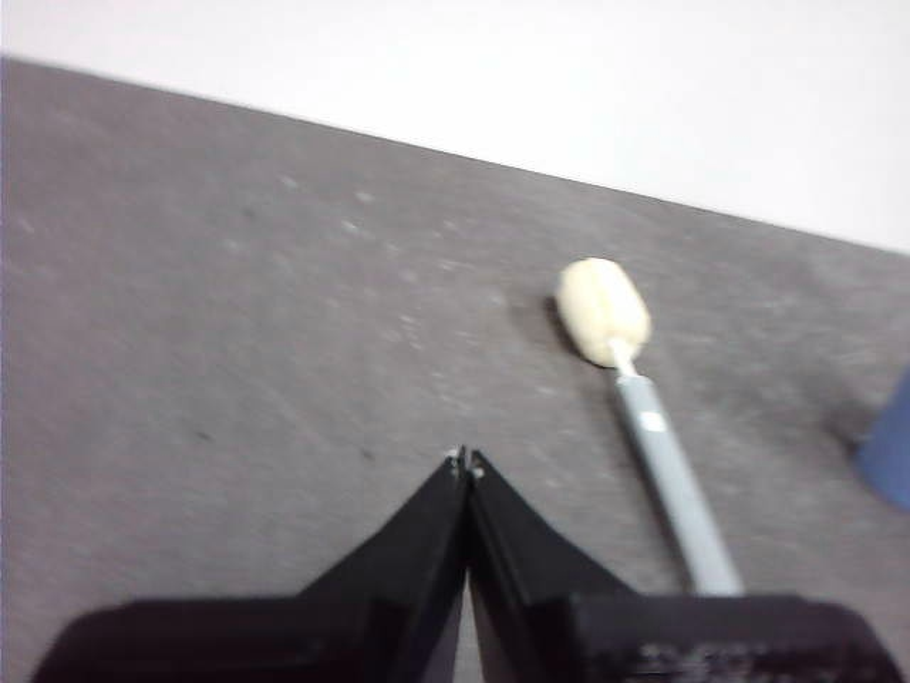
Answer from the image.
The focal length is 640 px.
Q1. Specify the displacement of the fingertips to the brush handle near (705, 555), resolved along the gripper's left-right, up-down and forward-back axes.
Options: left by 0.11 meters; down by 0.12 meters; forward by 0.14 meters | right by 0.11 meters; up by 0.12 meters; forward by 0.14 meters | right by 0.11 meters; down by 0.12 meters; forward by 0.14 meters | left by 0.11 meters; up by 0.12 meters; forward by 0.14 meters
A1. right by 0.11 meters; down by 0.12 meters; forward by 0.14 meters

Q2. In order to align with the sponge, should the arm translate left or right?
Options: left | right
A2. right

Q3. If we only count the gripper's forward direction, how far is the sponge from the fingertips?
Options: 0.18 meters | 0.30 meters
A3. 0.30 meters

